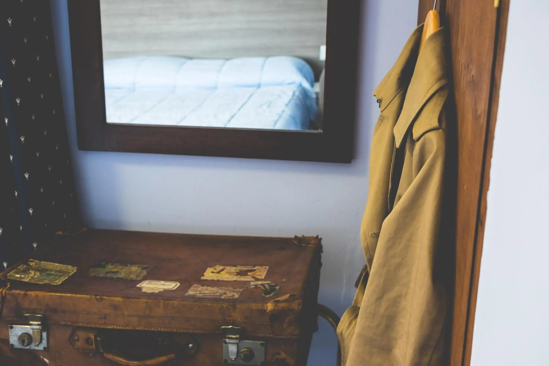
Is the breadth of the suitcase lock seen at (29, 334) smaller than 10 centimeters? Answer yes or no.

yes

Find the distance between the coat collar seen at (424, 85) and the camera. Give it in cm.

Close to 114 centimeters.

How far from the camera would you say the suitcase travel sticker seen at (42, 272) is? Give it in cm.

Close to 143 centimeters.

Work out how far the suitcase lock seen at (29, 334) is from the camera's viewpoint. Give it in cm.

About 138 centimeters.

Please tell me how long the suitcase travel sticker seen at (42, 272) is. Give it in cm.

I'd guess 13 centimeters.

